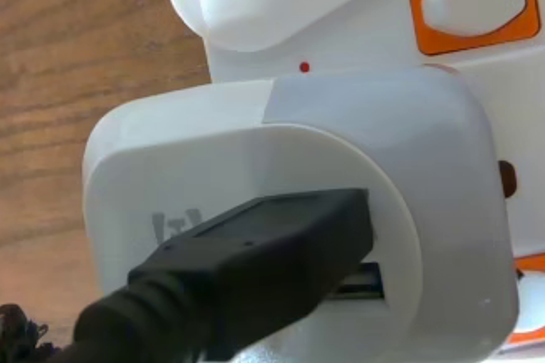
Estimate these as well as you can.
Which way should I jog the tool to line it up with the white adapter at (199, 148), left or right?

Left for the white adapter at (199, 148).

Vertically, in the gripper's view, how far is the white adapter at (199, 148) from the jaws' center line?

Target offset 3.8 cm up.

